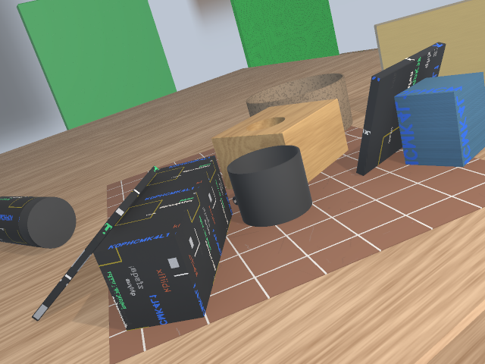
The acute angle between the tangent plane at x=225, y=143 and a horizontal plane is 90 degrees.
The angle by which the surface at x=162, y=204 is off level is 0 degrees.
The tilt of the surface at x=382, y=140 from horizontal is 68 degrees.
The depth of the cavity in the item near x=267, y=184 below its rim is 3.6 centimeters.
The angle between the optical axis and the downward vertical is 72 degrees.
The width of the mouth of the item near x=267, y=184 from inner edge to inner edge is 5.3 centimeters.
